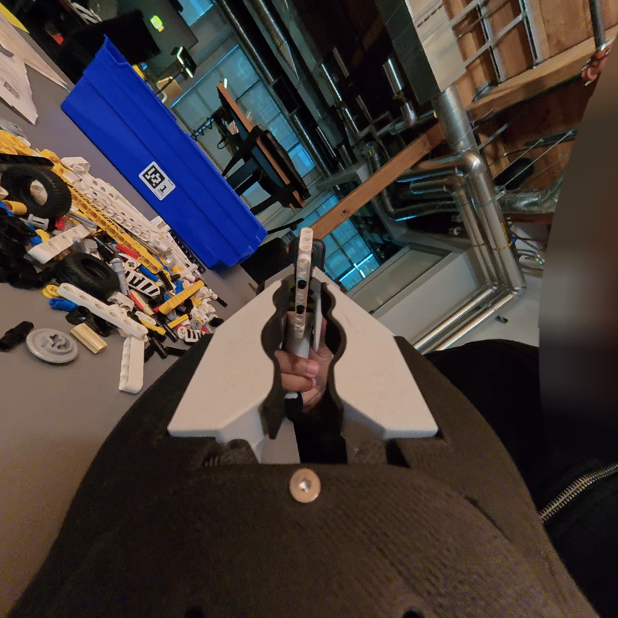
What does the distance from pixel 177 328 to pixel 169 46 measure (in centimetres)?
621.4

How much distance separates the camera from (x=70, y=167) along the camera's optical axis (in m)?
0.231

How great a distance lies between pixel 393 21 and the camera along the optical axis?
2056 millimetres

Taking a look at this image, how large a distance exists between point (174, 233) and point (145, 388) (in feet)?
0.869

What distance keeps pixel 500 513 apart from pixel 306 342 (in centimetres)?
21.0

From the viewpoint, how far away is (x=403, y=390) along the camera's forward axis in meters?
0.074

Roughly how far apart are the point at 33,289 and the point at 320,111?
5.632 metres

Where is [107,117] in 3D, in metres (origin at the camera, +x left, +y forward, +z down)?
(0.259, 0.333, -0.246)

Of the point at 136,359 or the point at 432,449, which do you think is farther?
the point at 136,359

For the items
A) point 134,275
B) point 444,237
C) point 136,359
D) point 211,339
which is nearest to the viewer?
point 211,339

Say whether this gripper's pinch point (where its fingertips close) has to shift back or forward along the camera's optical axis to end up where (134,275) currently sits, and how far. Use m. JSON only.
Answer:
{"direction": "forward", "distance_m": 0.038}

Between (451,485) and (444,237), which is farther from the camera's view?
(444,237)

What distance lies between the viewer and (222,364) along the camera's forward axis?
0.269 ft

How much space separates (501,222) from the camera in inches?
96.20

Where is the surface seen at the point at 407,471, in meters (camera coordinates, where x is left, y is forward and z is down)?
(-0.020, 0.052, 0.033)

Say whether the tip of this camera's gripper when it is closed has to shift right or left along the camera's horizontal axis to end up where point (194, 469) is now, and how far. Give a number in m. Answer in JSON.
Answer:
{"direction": "left", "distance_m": 0.025}

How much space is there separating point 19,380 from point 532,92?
3150 mm

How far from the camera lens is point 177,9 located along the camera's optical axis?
4.087m

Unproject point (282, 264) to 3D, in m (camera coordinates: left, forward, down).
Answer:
(0.273, 2.696, -0.460)

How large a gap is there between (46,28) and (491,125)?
3.811m

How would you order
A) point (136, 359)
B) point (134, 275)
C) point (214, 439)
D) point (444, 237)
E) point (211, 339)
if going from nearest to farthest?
point (214, 439), point (211, 339), point (136, 359), point (134, 275), point (444, 237)

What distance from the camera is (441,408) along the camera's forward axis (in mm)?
69

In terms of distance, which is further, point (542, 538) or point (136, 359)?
point (136, 359)

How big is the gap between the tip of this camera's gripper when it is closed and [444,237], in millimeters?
3949

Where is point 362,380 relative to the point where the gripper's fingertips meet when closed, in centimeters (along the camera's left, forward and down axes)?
(-1.6, -7.6, 3.6)

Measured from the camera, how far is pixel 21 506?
80mm

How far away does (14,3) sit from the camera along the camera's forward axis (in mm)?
1352
